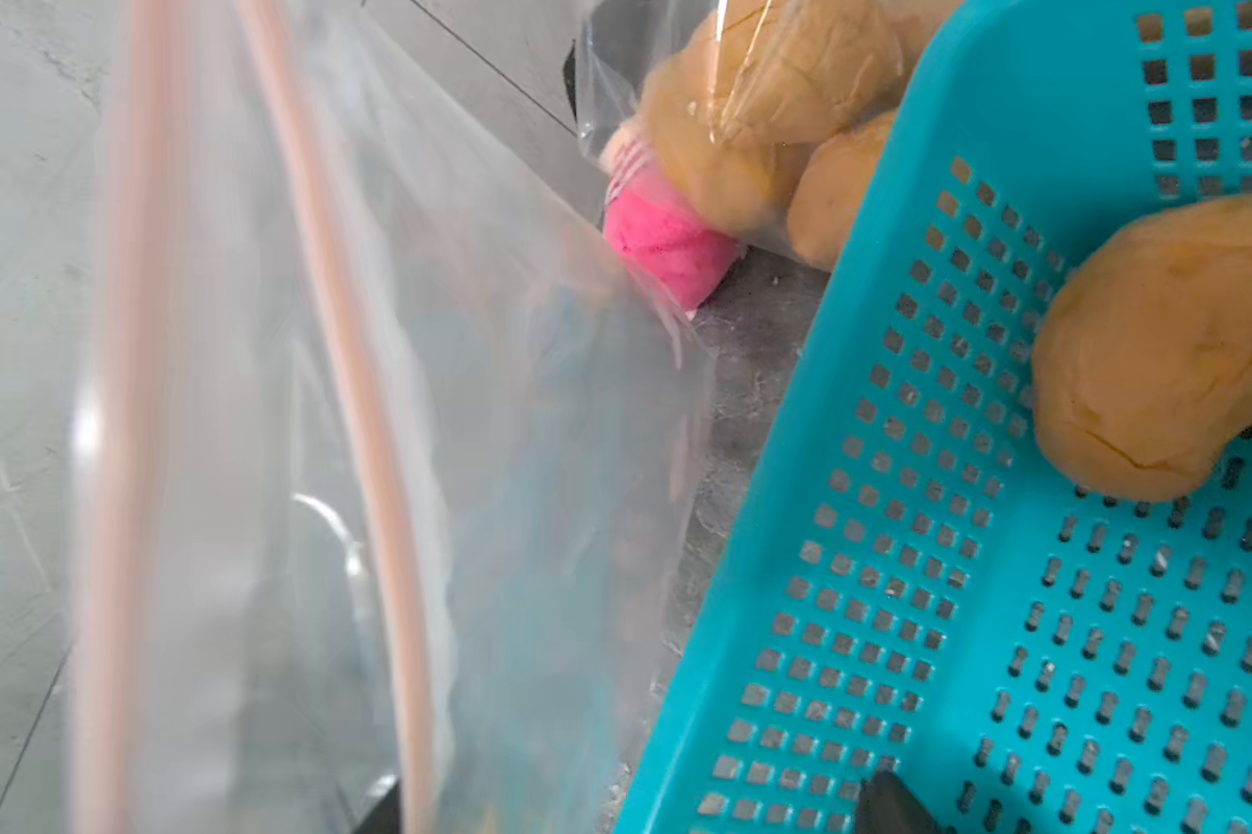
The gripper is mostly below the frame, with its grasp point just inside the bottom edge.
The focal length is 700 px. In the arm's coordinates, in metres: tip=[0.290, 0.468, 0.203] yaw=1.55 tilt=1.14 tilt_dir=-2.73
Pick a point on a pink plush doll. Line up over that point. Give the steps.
Pink plush doll: pixel (662, 245)
Going straight down, the gripper lands at: (1057, 813)
Error right in the image ≈ -0.111 m
Error up in the image ≈ 0.233 m
Image right, in the arm's axes = (cos(yaw), sin(yaw)) = (cos(1.55), sin(1.55)) = (0.021, 1.000)
Image up, in the arm's axes = (-sin(yaw), cos(yaw)) = (-1.000, 0.021)
Move = error right × image right + error up × image up = -0.111 × (0.021, 1.000) + 0.233 × (-1.000, 0.021) = (-0.235, -0.106) m
Target = tip + move = (0.290, 0.468) + (-0.235, -0.106) = (0.055, 0.362) m
Length of the move = √((-0.235)² + (-0.106)²) = 0.258 m
Lined up before the move (within 0.02 m)? 0.258 ≥ 0.02, so no
